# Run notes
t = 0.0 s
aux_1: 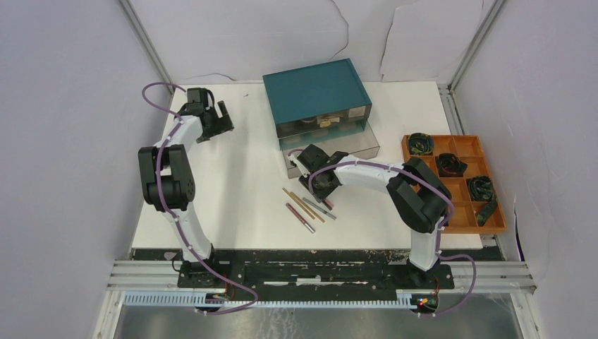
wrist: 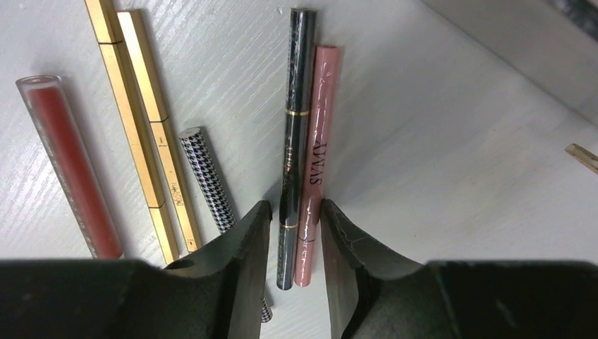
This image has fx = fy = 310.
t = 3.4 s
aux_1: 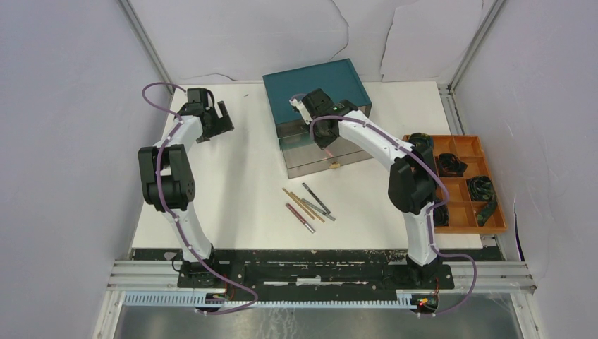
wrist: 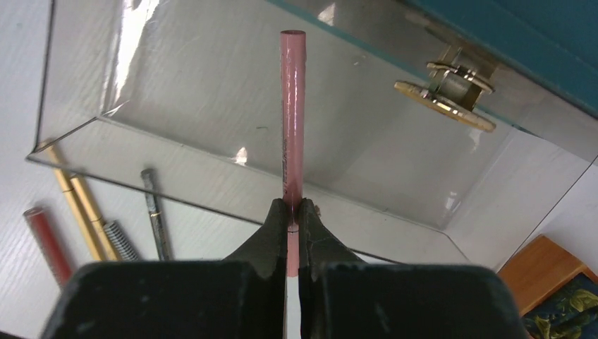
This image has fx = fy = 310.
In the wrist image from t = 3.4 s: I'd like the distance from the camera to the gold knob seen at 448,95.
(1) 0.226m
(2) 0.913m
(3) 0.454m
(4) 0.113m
(4) 0.113m
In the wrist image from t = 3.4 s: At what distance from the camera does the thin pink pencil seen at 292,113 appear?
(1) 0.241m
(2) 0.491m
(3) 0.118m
(3) 0.118m
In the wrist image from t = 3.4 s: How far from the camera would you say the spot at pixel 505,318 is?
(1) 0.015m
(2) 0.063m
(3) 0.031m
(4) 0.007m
(3) 0.031m
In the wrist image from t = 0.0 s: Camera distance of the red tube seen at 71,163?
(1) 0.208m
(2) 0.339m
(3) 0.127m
(3) 0.127m
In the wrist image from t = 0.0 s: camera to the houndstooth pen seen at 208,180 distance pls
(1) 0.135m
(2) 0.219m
(1) 0.135m
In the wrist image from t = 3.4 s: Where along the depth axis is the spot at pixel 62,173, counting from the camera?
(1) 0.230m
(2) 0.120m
(1) 0.230m
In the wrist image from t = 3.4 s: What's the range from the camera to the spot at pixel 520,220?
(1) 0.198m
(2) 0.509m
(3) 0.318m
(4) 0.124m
(3) 0.318m
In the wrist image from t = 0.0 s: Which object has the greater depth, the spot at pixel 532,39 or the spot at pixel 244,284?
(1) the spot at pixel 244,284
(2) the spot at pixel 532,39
(2) the spot at pixel 532,39
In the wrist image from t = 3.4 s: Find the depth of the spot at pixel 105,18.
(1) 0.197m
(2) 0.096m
(1) 0.197m
